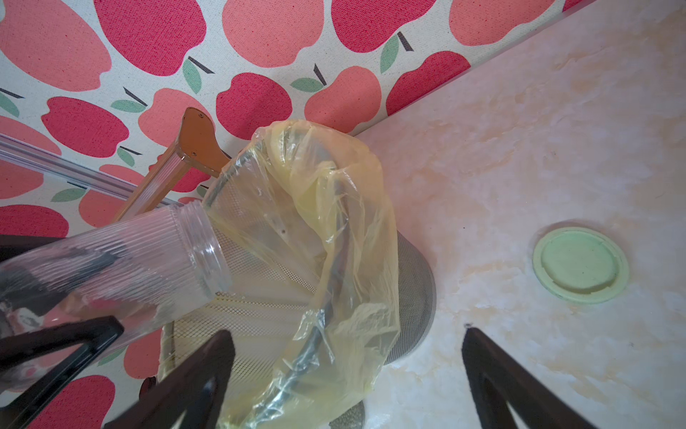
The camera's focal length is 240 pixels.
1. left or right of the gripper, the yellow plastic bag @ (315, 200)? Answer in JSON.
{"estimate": "left"}
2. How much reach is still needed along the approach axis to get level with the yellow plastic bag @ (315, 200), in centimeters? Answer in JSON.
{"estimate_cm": 10.6}
